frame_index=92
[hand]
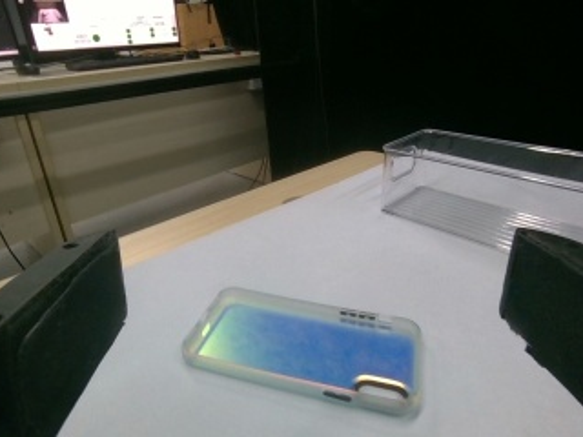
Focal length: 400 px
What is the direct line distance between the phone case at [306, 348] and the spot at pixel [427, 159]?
22.2 centimeters.
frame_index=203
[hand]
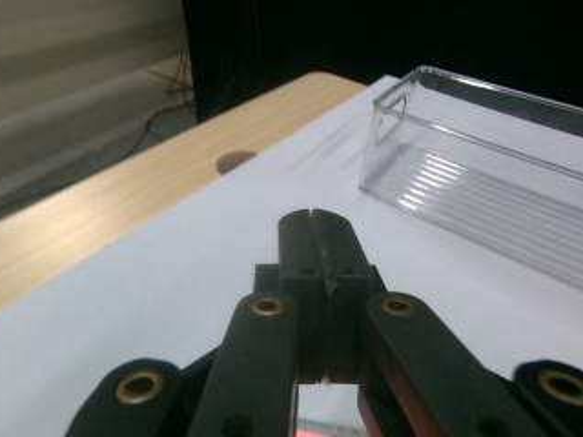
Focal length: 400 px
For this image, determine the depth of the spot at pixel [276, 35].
113.5 centimeters.
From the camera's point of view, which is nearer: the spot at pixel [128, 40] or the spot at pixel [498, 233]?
The spot at pixel [498, 233].
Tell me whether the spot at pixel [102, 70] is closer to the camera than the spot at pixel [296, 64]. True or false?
False.
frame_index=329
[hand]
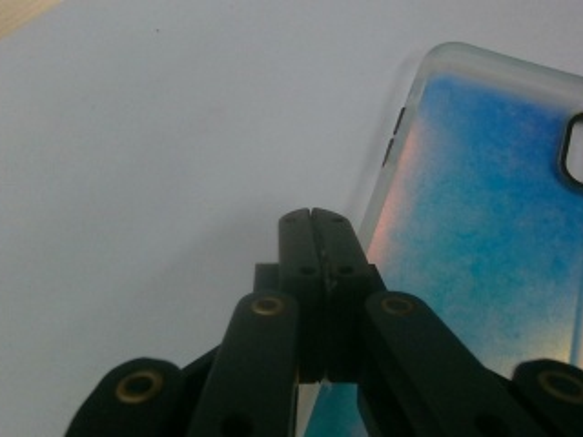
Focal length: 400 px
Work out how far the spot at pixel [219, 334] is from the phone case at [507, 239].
8.0 centimeters.
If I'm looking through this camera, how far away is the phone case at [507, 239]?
10.2 centimeters.
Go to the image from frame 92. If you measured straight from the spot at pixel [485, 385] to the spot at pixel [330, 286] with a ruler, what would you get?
12.7 centimeters.
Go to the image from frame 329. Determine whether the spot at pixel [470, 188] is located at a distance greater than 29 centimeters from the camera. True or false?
False.
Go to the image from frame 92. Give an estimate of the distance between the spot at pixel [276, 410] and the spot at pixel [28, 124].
132.0 centimeters.
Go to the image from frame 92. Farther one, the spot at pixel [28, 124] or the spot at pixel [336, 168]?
The spot at pixel [28, 124].
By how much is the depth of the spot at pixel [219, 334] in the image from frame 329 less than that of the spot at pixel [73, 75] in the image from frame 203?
118.9 centimeters.
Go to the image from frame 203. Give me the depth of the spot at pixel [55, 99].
128.1 centimeters.
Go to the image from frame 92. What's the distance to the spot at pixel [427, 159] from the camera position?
38.3 centimeters.
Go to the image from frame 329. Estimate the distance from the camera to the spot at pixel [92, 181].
12.4 centimeters.
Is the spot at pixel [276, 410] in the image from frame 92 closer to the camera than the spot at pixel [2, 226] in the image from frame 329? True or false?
False.
